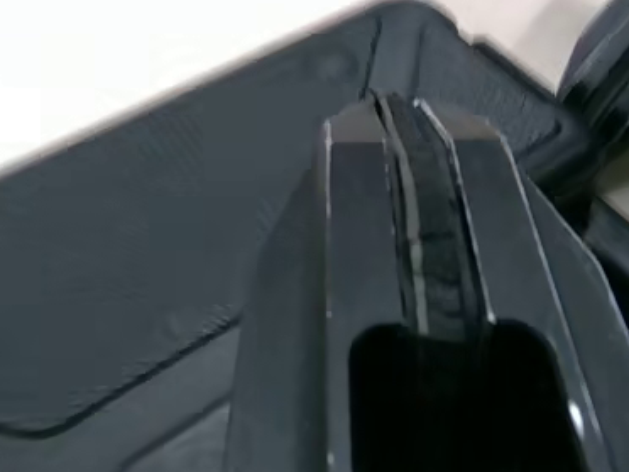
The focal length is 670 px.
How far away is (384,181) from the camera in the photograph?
0.223ft

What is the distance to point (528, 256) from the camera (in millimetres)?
62

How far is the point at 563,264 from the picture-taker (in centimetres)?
6.2

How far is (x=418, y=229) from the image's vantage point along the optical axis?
0.064 meters

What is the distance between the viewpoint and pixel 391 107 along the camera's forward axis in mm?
79

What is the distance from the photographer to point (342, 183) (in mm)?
68

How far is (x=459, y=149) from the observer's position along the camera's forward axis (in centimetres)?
7.0

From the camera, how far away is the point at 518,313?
5.8cm

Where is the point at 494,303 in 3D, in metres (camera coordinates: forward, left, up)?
(0.058, -0.016, -0.006)

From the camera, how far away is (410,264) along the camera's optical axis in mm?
61
